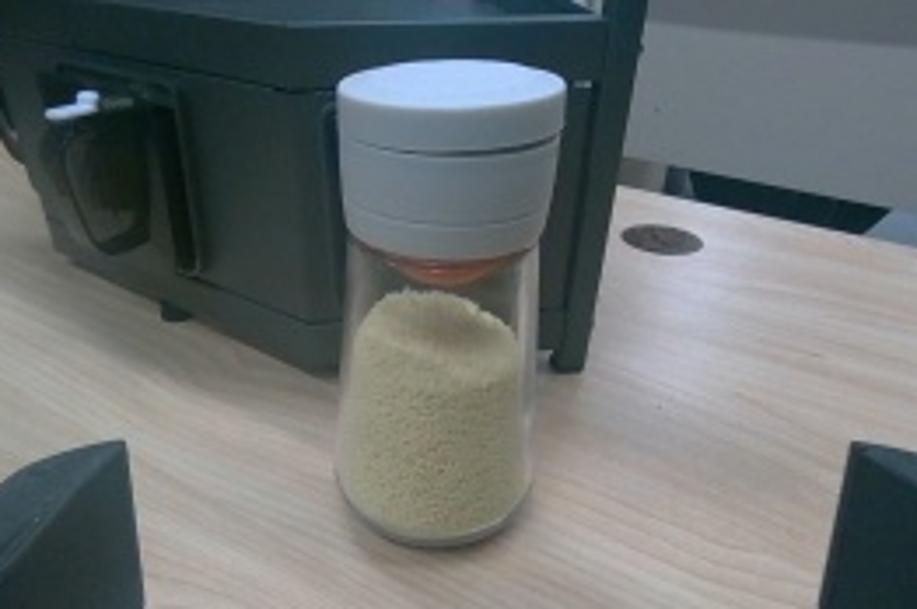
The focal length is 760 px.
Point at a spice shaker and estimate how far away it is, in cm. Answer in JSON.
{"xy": [453, 124], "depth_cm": 18.3}
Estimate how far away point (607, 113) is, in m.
0.288
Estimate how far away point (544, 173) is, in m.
0.200
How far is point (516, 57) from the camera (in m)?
0.276
